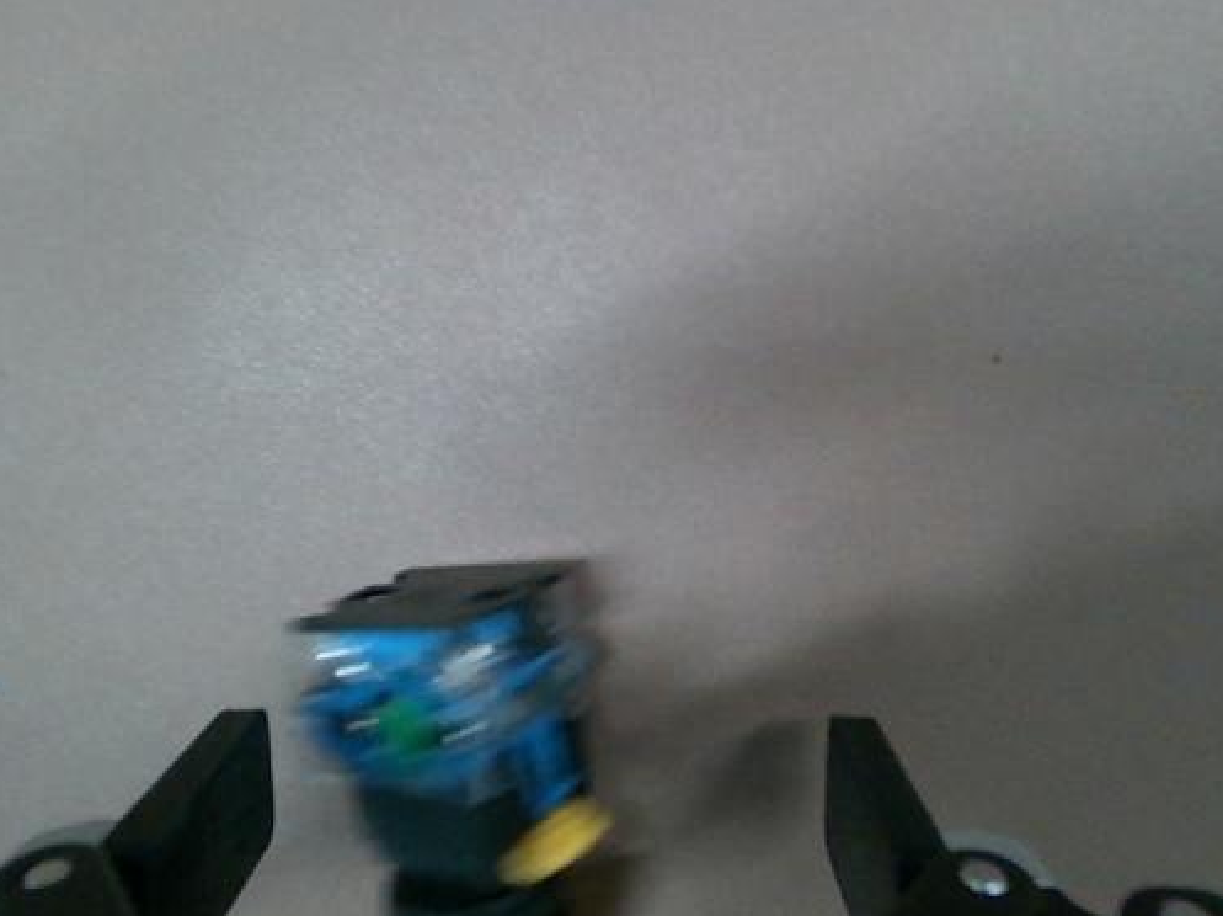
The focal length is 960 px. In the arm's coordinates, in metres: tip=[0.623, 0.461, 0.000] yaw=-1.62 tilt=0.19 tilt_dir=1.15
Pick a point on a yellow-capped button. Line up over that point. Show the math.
Yellow-capped button: at (554, 843)
Going straight down, the gripper lands at: (558, 737)
Offset right in the picture ≈ 0.004 m
Offset up in the picture ≈ -0.007 m
Picture right, in the arm's axes = (cos(yaw), sin(yaw)) = (cos(-1.62), sin(-1.62)) = (-0.049, -0.999)
Picture up, in the arm's axes = (-sin(yaw), cos(yaw)) = (0.999, -0.049)
Move = offset right × picture right + offset up × picture up = 0.004 × (-0.049, -0.999) + (-0.007) × (0.999, -0.049) = (-0.007, -0.004) m
New position = tip + move = (0.623, 0.461) + (-0.007, -0.004) = (0.616, 0.457) m
Length of the move = √((-0.007)² + (-0.004)²) = 0.008 m
Lined up already (within 0.02 m)? 0.008 < 0.02, so yes
